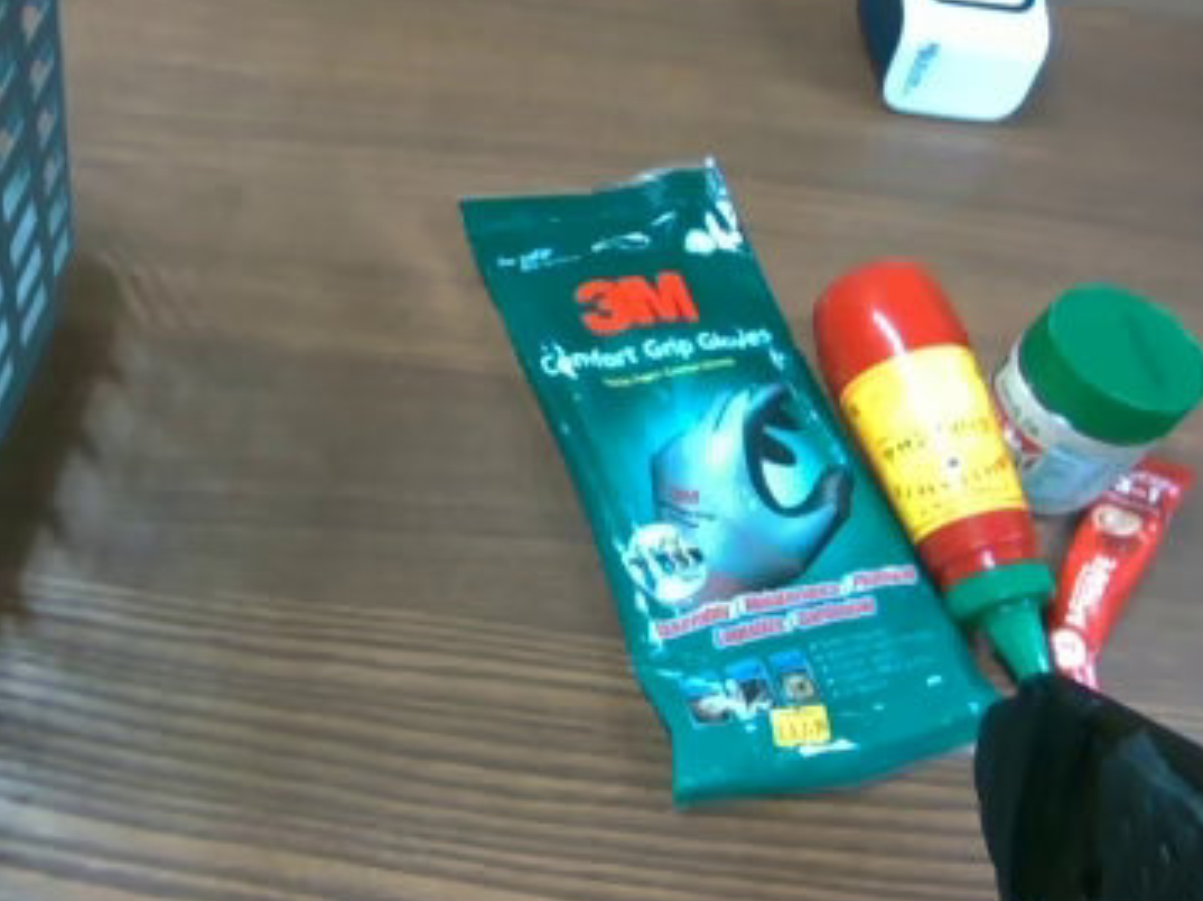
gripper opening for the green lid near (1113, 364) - 6.5 cm
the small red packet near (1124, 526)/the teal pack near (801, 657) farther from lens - the small red packet
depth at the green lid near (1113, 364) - 42.5 cm
